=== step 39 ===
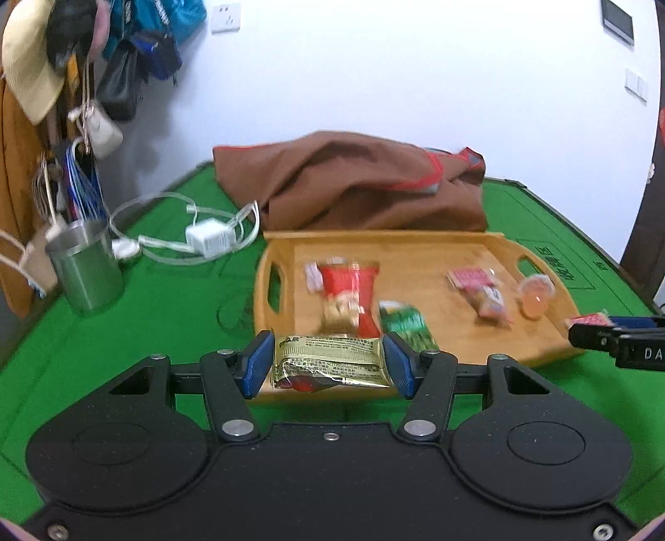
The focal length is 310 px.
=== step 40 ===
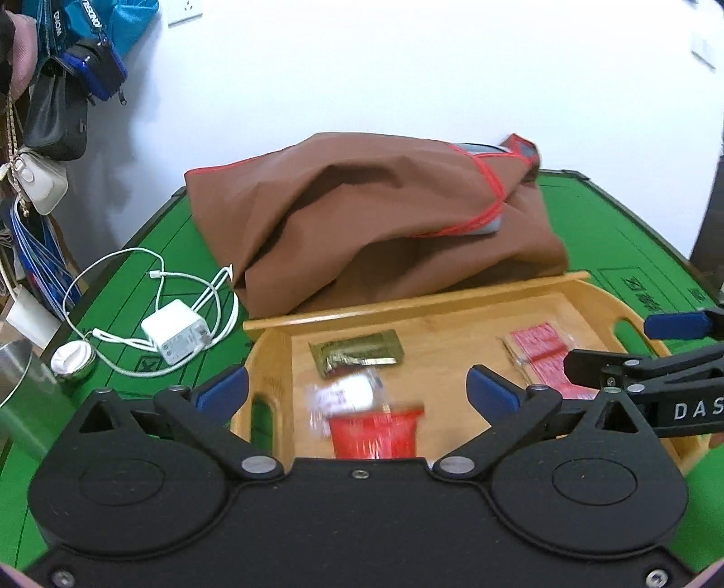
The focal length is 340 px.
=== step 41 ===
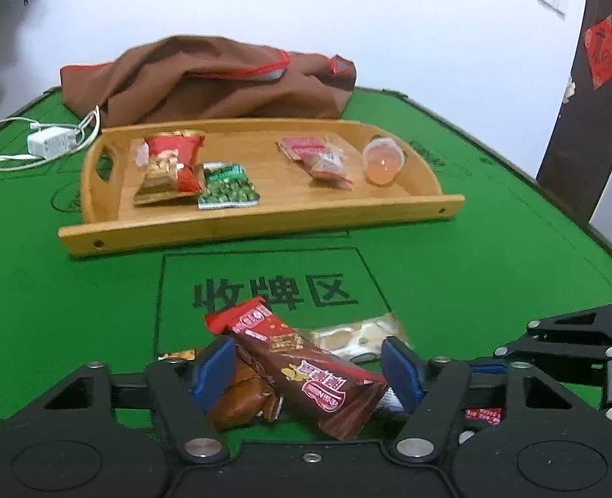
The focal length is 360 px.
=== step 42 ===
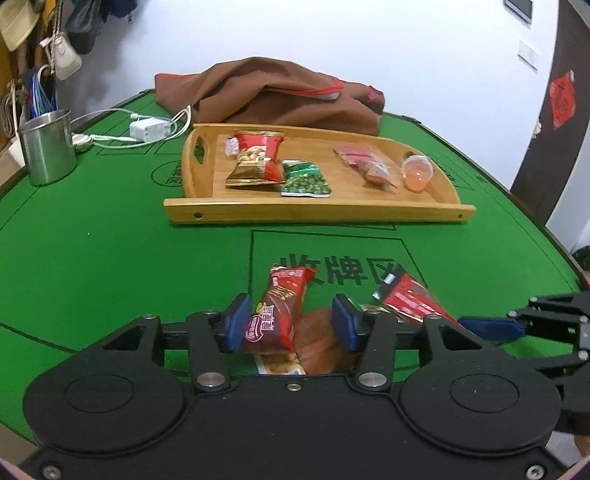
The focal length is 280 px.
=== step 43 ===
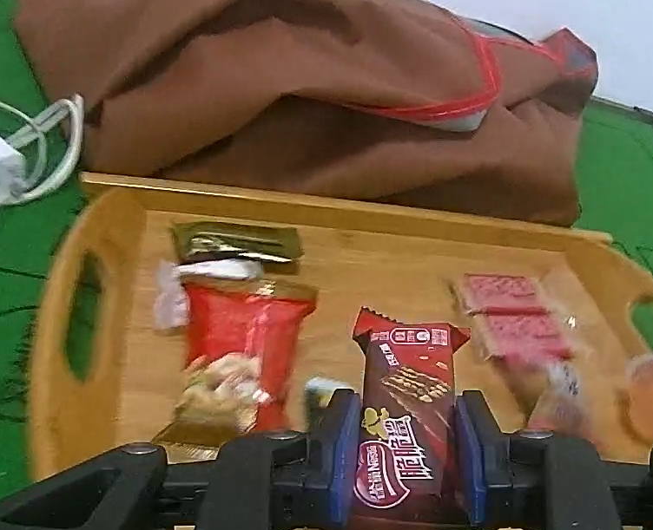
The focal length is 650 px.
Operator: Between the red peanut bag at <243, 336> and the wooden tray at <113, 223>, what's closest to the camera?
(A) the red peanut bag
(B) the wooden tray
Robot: A
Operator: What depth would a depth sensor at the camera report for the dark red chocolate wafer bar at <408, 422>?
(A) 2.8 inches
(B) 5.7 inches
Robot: B
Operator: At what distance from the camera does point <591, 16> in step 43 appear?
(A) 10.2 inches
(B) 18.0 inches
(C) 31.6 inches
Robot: C
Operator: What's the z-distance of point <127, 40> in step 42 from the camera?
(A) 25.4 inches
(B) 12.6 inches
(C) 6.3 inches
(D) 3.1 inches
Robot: A
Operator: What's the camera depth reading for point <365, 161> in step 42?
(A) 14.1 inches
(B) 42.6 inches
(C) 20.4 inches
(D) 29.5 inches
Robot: A
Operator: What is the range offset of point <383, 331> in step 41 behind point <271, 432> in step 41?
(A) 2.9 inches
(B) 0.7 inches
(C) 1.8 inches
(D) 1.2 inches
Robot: C
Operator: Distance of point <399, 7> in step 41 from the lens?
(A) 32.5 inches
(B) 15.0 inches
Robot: A
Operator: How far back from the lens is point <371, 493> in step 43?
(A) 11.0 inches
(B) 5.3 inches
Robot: B
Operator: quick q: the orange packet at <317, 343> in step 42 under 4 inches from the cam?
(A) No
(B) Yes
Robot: A
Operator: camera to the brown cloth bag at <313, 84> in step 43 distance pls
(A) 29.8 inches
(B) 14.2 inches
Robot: B
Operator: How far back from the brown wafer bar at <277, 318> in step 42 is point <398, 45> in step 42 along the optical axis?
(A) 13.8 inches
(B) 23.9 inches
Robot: B
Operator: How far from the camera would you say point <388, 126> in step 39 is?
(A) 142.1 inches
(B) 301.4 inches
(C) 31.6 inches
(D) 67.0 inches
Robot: C
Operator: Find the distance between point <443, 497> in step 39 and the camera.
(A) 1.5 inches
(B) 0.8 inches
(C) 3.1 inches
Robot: A
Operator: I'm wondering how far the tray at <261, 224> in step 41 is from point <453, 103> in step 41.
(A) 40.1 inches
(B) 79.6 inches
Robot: A
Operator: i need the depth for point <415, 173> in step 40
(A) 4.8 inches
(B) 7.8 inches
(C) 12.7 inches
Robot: C
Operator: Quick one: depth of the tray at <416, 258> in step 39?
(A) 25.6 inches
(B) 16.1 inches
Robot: B
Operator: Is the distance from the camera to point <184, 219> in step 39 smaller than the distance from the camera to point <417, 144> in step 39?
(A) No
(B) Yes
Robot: B
